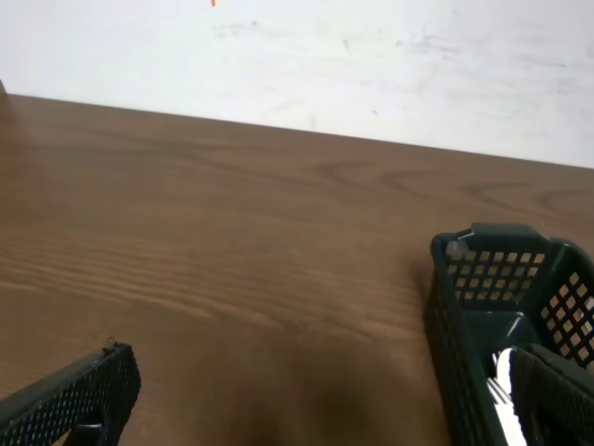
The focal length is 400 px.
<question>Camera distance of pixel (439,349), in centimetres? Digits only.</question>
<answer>30.7</answer>
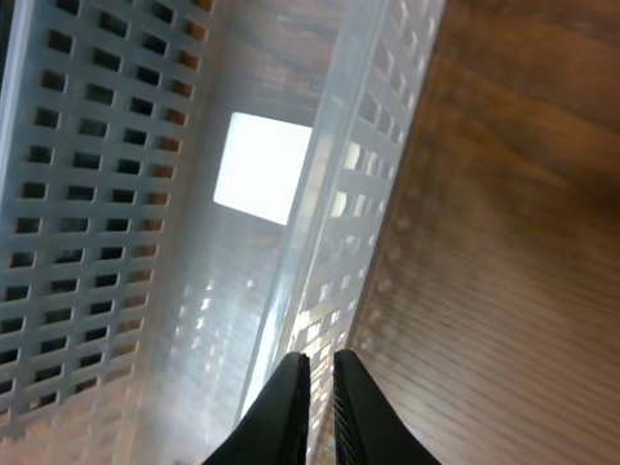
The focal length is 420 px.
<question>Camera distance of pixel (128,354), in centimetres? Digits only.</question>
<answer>22.5</answer>
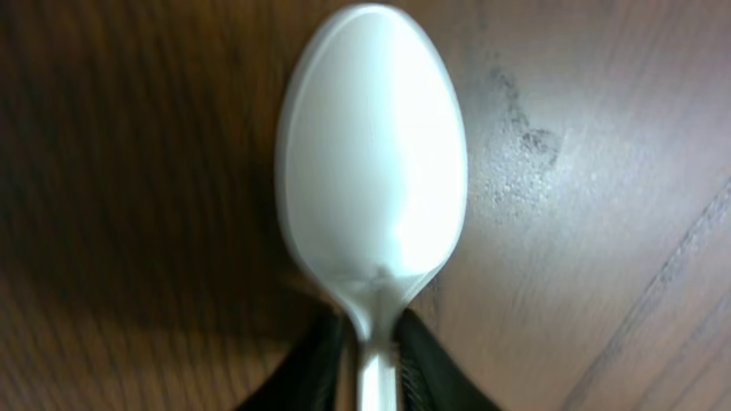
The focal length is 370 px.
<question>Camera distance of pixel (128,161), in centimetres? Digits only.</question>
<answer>7.4</answer>
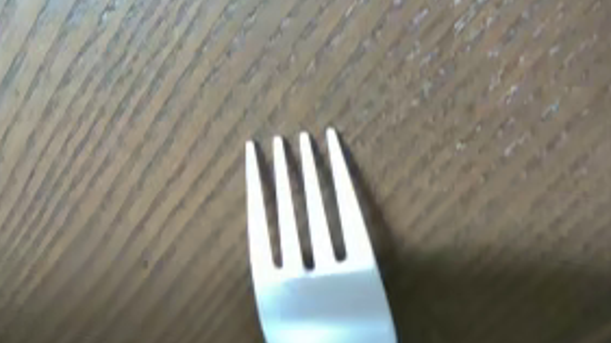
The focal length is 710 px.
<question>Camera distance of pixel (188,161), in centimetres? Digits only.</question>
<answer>13.9</answer>
